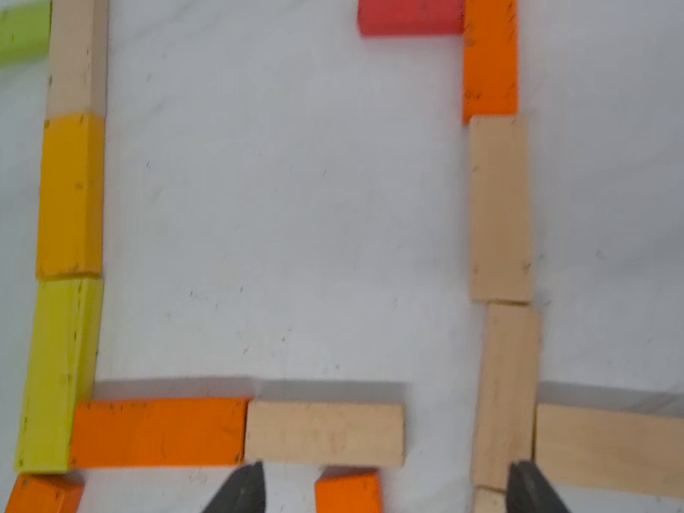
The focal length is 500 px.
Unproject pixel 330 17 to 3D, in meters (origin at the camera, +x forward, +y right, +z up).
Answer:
(0.294, -0.006, 0.137)

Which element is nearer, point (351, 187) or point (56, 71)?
point (351, 187)

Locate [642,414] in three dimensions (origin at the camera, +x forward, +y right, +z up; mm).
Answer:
(213, 132, -64)

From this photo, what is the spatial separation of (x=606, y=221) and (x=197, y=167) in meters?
0.226

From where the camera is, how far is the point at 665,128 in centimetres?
24.2

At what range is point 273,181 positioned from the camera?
28.3 centimetres

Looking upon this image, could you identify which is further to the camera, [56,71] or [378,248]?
[56,71]

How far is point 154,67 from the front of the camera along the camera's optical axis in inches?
12.31

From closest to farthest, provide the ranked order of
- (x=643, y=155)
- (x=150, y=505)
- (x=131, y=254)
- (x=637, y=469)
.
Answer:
1. (x=637, y=469)
2. (x=643, y=155)
3. (x=150, y=505)
4. (x=131, y=254)

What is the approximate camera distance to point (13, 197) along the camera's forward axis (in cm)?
31.6

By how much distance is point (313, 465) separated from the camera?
0.254 meters

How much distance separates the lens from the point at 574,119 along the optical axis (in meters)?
0.253

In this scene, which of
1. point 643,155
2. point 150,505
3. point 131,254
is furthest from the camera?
point 131,254

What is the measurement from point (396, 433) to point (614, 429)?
0.096 metres

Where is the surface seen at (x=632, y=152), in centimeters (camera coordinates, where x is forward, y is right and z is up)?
(24.4, 15.3, 5.1)

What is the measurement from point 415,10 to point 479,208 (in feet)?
0.375

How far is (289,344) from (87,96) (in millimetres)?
181

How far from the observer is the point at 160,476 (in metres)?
0.269

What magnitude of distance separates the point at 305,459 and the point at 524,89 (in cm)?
21.0

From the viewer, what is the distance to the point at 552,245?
24.5 centimetres

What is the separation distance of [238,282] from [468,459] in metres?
0.143

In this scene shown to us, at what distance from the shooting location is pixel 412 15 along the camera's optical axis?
269mm

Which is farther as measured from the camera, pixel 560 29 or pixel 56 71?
pixel 56 71
